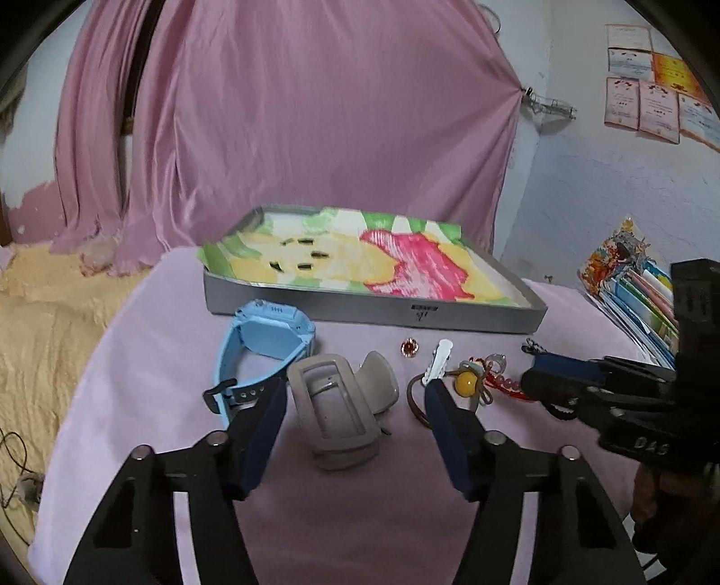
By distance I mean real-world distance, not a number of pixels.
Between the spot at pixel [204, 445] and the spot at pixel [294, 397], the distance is 67 mm.
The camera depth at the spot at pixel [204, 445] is 68 mm.
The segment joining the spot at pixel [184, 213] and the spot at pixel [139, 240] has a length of 193 mm.
